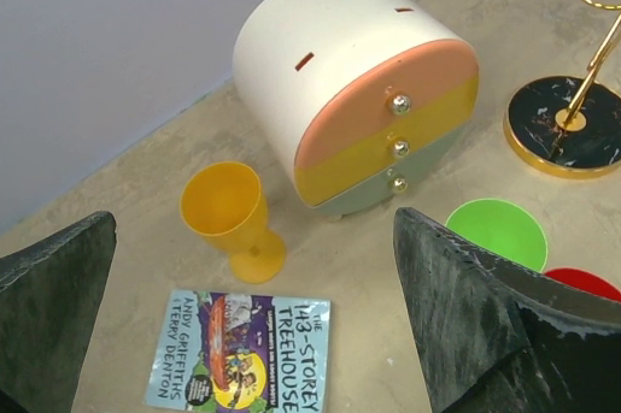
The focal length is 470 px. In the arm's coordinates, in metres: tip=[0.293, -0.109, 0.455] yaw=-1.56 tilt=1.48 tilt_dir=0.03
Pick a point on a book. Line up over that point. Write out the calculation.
Book: pixel (239, 354)
Going straight down, the gripper lands at: (350, 410)
Error right in the image ≈ -0.116 m
Error up in the image ≈ 0.057 m
Image right, in the arm's axes = (cos(yaw), sin(yaw)) = (cos(-1.56), sin(-1.56)) = (0.011, -1.000)
Image up, in the arm's axes = (-sin(yaw), cos(yaw)) = (1.000, 0.011)
Move = error right × image right + error up × image up = -0.116 × (0.011, -1.000) + 0.057 × (1.000, 0.011) = (0.056, 0.117) m
New position = tip + move = (0.293, -0.109) + (0.056, 0.117) = (0.349, 0.008) m
Length of the move = √(0.056² + 0.117²) = 0.130 m
Lined up before moving (within 0.02 m)? 0.130 ≥ 0.02, so no
